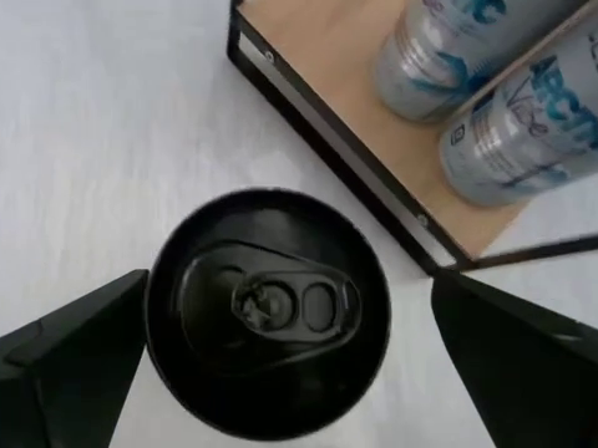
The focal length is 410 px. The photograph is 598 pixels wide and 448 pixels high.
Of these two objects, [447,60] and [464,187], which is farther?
[464,187]

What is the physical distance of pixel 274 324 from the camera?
0.086 m

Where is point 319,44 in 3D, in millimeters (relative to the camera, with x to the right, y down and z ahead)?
(12, -106, 240)

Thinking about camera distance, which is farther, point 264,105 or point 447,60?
point 264,105

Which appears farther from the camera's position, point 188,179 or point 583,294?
point 583,294

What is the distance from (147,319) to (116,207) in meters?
0.178

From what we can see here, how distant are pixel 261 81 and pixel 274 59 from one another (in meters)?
0.029

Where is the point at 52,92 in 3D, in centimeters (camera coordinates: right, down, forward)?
(-16.1, -8.6, 24.9)

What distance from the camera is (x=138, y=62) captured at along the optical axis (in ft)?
0.871

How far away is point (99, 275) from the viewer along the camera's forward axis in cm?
22.8

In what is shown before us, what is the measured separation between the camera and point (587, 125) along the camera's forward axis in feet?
0.516

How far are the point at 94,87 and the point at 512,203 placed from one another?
264mm

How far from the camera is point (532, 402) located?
0.083 m

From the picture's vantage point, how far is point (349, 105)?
23.4 cm

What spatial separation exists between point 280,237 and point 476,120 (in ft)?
0.491

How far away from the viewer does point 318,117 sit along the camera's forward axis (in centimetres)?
25.5

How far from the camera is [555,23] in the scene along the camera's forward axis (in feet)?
0.520
